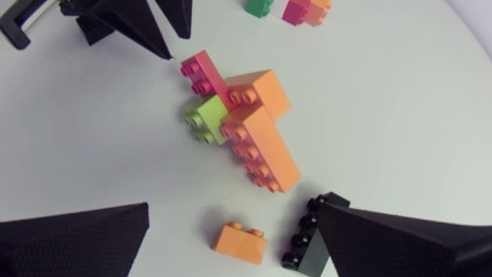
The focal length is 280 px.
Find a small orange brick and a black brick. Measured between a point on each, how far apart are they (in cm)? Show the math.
Small orange brick: pixel (238, 242), depth ≈ 16.9 cm
Black brick: pixel (307, 236), depth ≈ 18.1 cm
Gap across the image ≈ 4.9 cm
Depth gap = 18.1 - 16.9 = 1.2 cm
Straight-line distance = sqrt(gap across the image^2 + depth gap^2) = sqrt(4.9^2 + 1.2^2) = 5.0 cm
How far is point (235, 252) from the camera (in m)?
0.167
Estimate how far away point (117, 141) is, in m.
0.212
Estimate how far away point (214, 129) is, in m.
0.194
